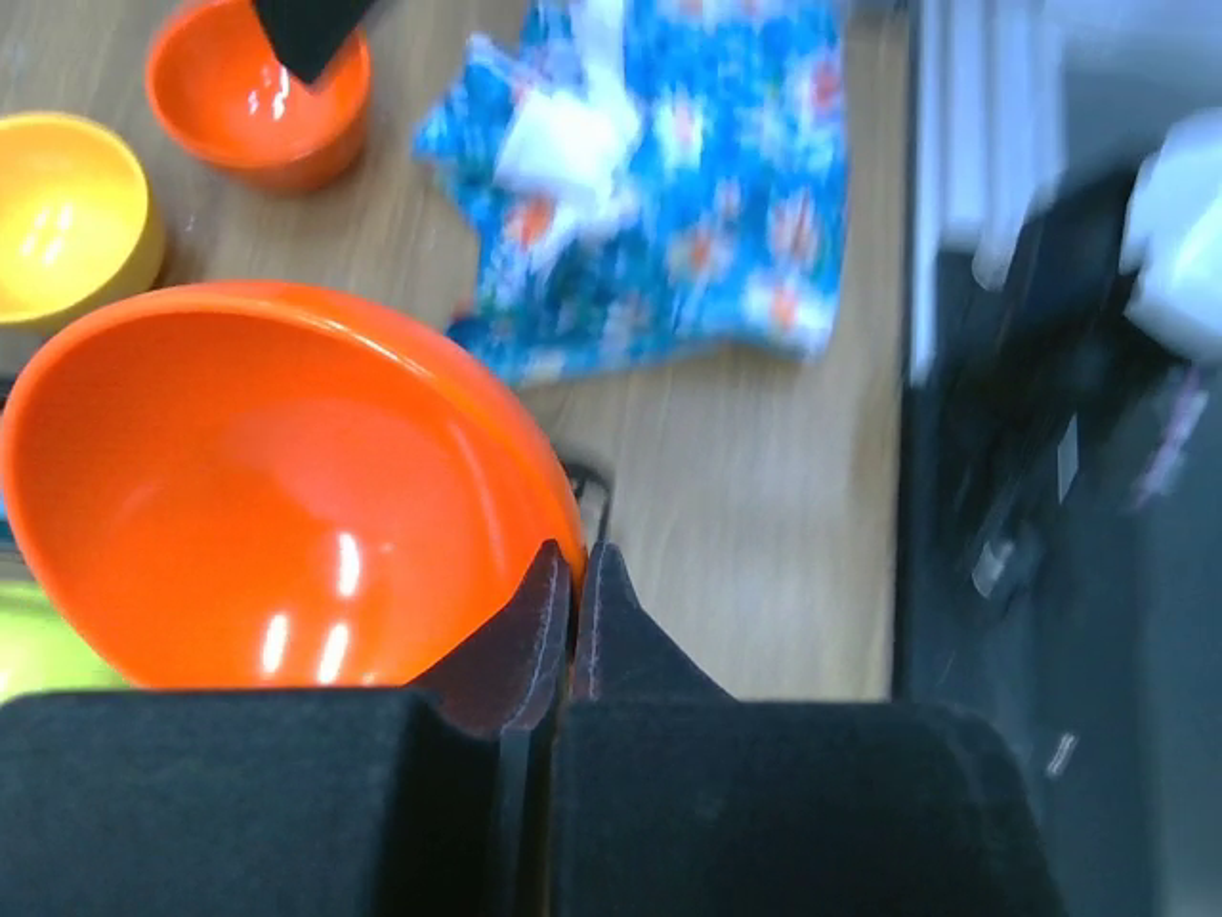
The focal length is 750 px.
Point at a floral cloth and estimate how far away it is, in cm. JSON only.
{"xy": [718, 247], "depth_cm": 35.4}
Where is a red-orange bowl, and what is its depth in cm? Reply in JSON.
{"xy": [270, 486], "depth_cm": 16.9}
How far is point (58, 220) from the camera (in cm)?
38.8
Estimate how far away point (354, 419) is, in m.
0.16
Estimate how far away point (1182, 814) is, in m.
0.36
